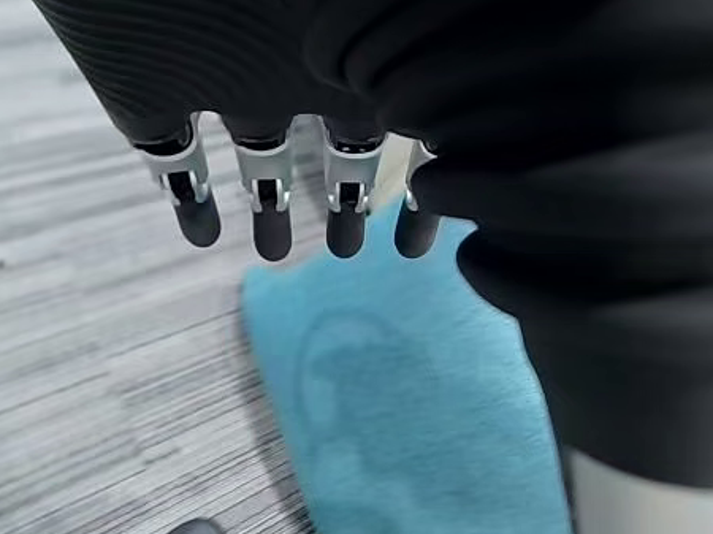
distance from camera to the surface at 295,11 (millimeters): 74
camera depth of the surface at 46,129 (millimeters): 722
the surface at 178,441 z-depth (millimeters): 562
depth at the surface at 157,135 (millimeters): 117
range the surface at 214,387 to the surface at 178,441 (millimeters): 78
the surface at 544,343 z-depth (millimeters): 69
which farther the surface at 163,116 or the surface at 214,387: surface at 214,387
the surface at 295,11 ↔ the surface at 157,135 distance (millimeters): 58
